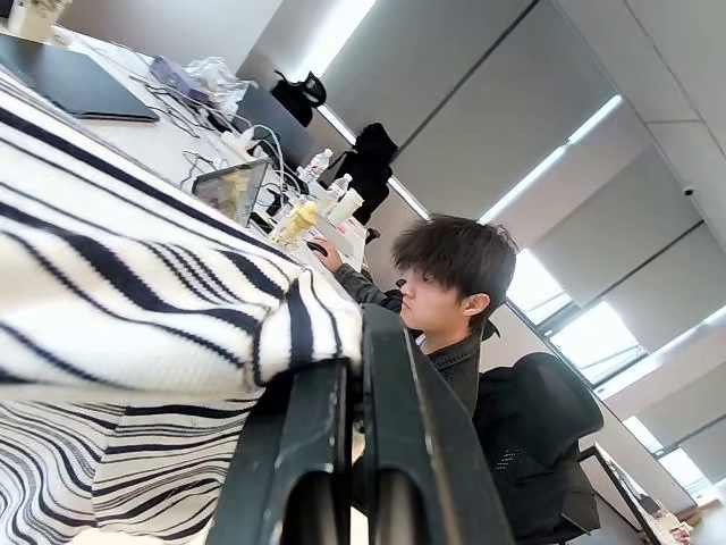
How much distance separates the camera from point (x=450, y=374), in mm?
765
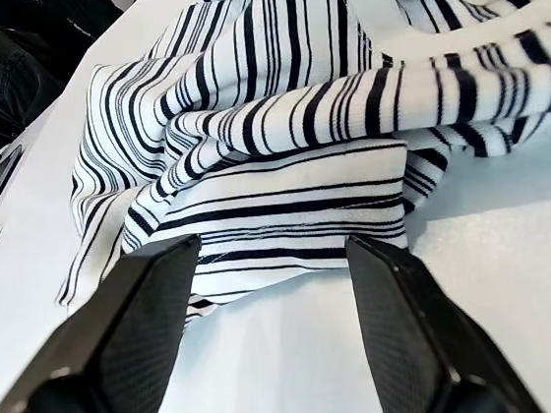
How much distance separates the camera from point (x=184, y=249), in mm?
89
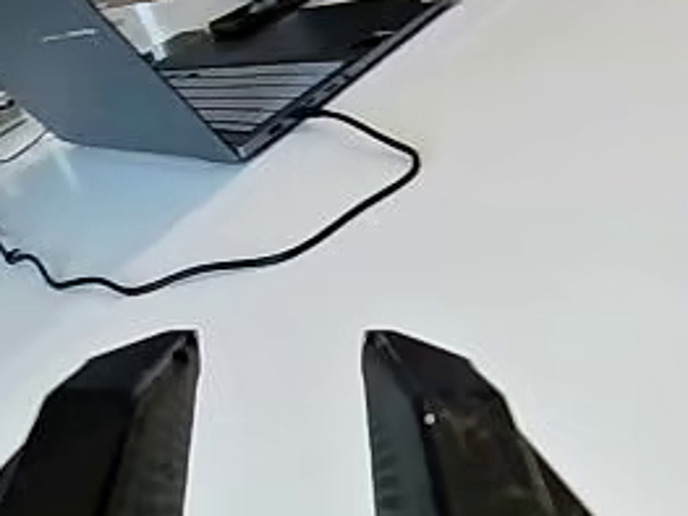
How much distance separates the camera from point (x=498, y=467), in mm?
67
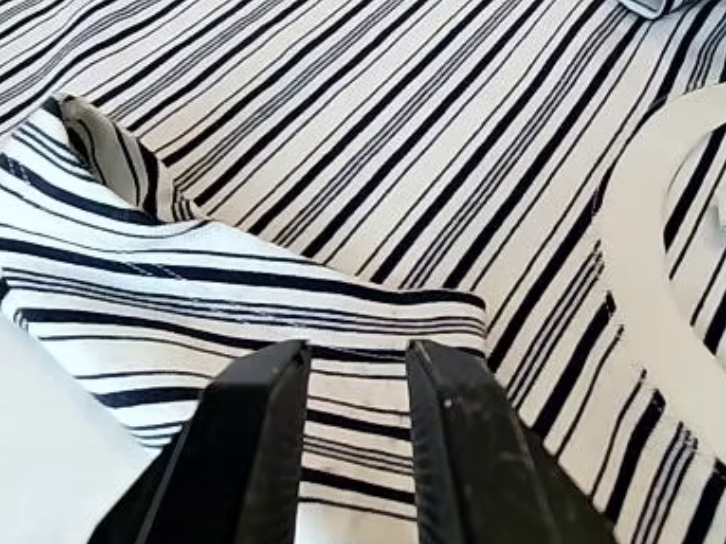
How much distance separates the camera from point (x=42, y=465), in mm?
135
